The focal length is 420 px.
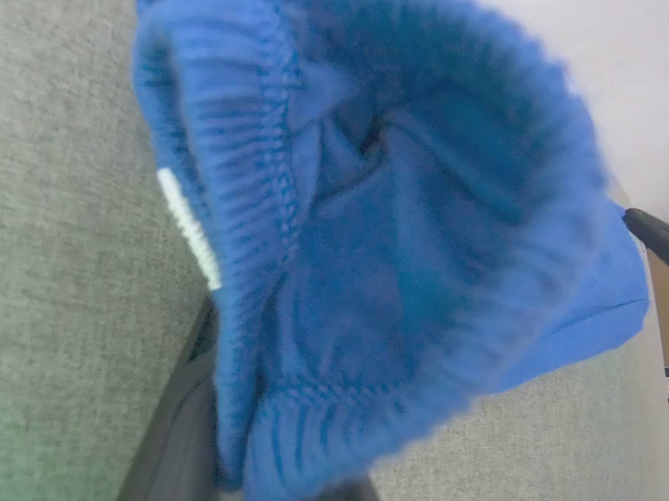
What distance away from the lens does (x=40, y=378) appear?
6.5cm

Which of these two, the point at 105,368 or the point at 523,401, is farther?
the point at 523,401

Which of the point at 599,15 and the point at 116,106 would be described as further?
the point at 599,15

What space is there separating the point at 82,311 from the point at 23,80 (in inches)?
1.77

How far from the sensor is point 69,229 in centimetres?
7.1

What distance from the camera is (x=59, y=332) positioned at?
6.8 cm

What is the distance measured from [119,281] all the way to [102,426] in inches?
1.04

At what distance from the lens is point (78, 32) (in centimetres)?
7.8

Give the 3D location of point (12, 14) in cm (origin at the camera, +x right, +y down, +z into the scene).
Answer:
(-6.1, -4.6, 6.9)

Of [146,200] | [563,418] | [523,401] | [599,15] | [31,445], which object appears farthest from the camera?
[599,15]

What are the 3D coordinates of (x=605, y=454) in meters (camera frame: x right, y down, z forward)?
(0.151, 0.115, 0.264)

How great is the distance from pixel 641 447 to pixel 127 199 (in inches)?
15.14

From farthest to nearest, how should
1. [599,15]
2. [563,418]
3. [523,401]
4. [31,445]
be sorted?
1. [599,15]
2. [563,418]
3. [523,401]
4. [31,445]

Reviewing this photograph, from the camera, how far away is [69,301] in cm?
7.0

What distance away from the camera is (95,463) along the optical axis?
69 millimetres

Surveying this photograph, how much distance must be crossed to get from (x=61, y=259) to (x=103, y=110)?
0.033 m

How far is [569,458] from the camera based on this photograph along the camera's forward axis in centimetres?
22.1

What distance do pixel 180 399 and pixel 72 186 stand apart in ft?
0.146

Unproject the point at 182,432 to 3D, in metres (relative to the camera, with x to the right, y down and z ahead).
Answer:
(-0.022, 0.027, 0.060)

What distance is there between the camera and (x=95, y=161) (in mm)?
77

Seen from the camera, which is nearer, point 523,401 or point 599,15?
point 523,401

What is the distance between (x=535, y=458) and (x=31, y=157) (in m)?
0.212

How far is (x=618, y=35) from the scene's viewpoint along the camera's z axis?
0.468 meters
